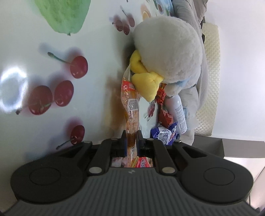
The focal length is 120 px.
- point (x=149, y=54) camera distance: 14.9 cm
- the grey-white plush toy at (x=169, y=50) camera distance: 13.3 cm
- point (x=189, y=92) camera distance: 60.1 cm
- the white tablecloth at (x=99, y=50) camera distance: 11.9 cm
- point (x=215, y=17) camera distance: 126.3 cm
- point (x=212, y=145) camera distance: 189.6 cm
